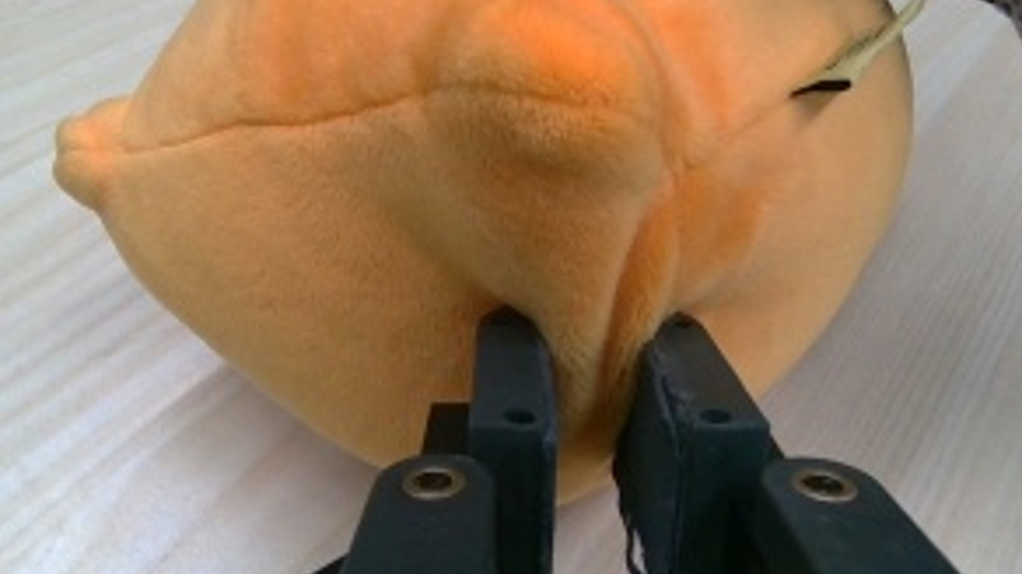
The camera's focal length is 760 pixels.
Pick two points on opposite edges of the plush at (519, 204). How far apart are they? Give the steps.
True size ≈ 13.7 cm
Endpoints: (85, 204), (890, 204)
Apparent size = 890 − 85 = 805 px
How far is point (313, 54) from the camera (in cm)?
10.1
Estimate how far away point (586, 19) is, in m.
0.091
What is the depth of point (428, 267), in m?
0.094
